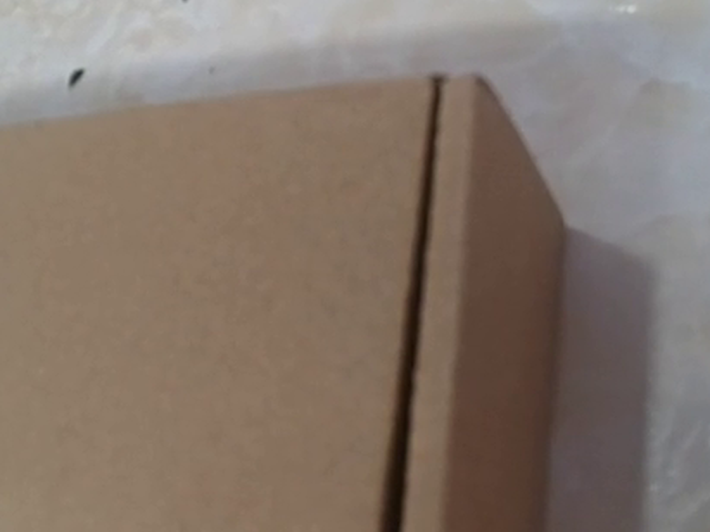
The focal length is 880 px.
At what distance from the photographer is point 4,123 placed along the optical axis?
0.257 meters

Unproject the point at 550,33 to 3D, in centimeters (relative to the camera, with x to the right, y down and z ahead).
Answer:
(4.1, -4.9, 18.1)

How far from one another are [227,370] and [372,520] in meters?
0.030

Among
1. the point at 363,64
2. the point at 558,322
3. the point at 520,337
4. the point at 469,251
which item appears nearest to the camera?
the point at 469,251

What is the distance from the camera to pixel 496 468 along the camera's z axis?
0.126 meters

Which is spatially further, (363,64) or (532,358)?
(363,64)

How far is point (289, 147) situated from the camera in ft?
0.423

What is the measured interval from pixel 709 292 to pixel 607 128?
0.039 metres

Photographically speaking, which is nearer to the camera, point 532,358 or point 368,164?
point 368,164

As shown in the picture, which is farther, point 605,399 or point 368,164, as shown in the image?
point 605,399

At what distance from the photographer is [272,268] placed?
0.123m

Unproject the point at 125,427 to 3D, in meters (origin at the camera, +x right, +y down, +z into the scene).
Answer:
(-0.034, 0.023, 0.126)

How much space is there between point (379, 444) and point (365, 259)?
0.025 m

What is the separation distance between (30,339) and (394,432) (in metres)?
0.066

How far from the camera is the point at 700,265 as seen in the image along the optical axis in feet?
0.501

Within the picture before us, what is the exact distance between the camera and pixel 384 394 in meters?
0.110

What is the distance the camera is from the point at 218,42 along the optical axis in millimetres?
224

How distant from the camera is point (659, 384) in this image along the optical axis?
150 millimetres

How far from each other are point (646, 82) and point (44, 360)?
123 mm

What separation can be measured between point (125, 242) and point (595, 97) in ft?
0.316

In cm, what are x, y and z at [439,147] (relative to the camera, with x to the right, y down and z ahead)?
(1.2, -1.6, 11.9)

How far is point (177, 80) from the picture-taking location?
227 mm

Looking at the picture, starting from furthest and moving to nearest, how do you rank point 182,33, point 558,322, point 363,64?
1. point 182,33
2. point 363,64
3. point 558,322
